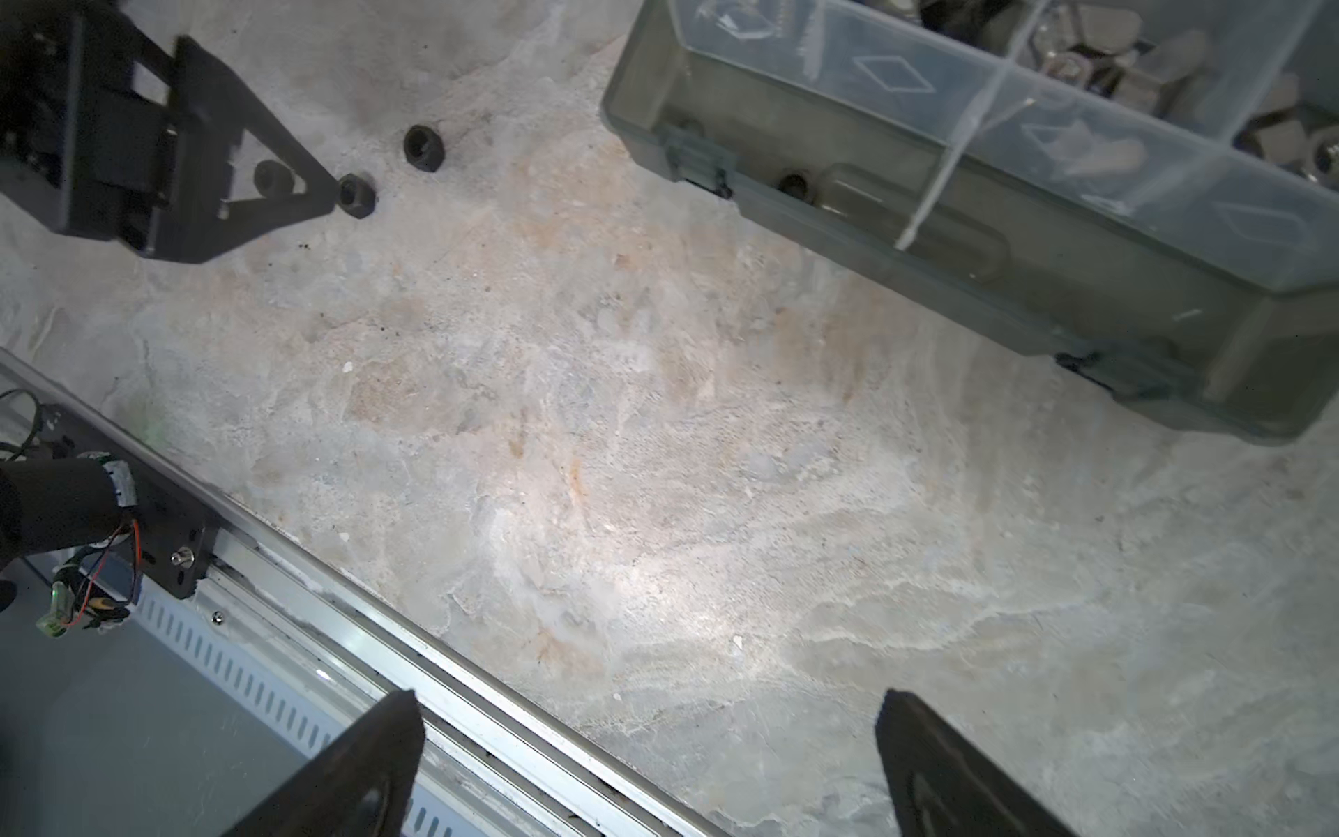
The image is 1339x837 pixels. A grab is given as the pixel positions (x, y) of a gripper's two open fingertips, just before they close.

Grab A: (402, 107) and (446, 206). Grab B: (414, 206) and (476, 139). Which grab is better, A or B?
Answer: A

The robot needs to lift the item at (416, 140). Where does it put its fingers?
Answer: [[412, 186], [446, 118]]

